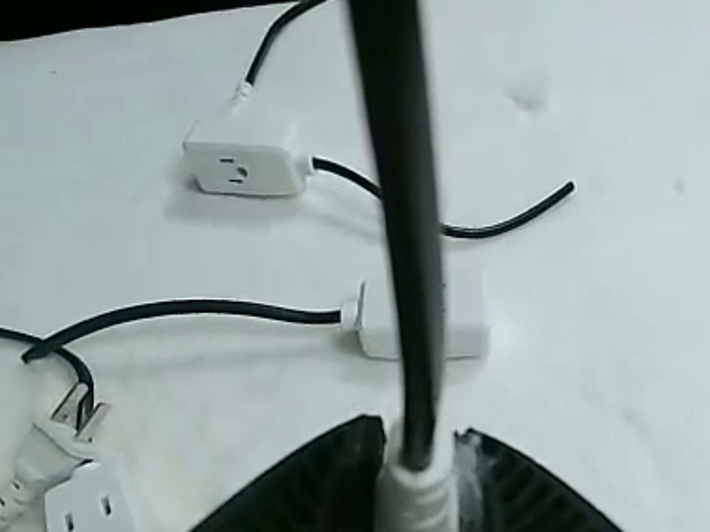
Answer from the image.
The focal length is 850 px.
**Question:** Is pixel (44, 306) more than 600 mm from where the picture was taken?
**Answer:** No.

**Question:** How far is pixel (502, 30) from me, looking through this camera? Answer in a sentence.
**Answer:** The depth is 453 mm.

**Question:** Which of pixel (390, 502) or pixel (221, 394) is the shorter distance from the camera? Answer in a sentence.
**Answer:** That's pixel (390, 502).

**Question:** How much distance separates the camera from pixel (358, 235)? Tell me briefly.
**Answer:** About 366 mm from the camera.

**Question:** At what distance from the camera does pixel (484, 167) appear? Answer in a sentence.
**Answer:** The camera is 385 mm from pixel (484, 167).

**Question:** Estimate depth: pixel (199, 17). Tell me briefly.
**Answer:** 496 mm.

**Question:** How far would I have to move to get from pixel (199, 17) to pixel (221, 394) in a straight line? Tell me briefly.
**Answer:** Roughly 257 mm in a straight line.

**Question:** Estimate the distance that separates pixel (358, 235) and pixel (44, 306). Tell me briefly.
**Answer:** Straight line: 133 mm.

